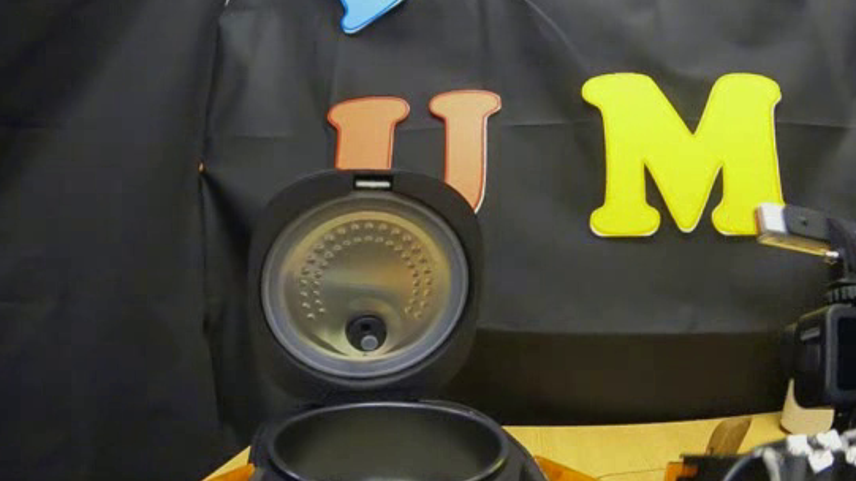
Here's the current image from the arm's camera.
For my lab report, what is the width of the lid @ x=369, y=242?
20.6 centimeters
